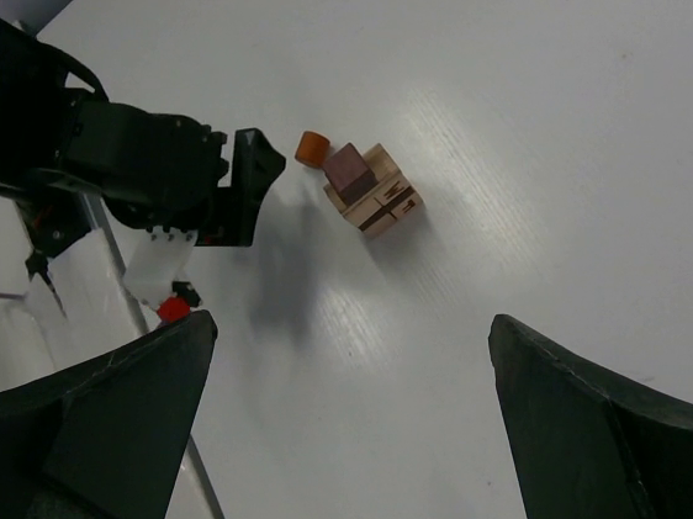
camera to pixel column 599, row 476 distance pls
That's 7.6 centimeters.
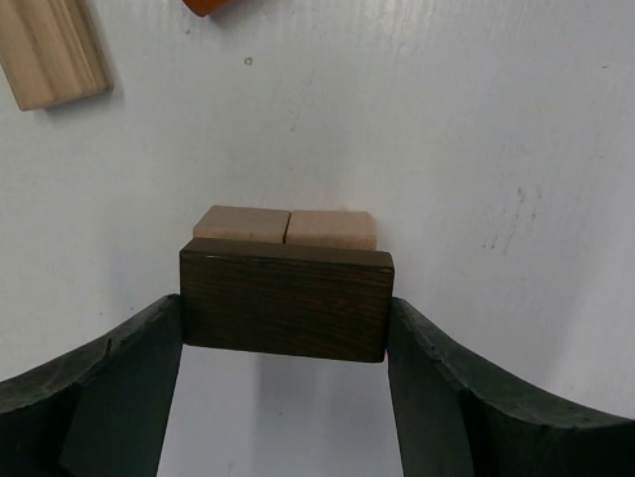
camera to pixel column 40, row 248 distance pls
That's 20.1 centimeters.
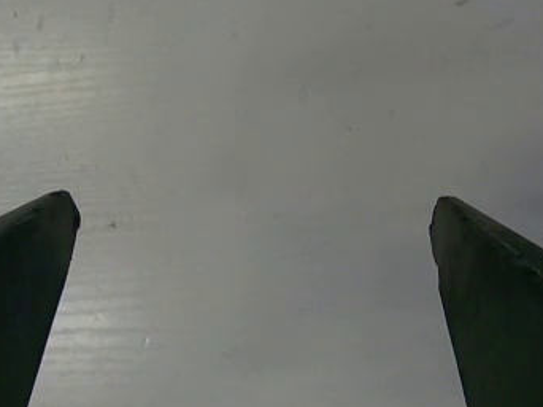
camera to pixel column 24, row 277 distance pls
That's 12.5 centimeters.
